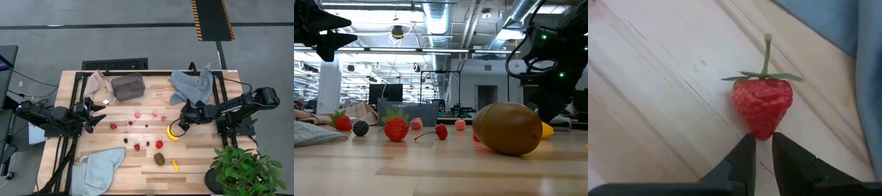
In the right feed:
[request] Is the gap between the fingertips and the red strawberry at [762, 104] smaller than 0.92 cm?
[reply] No
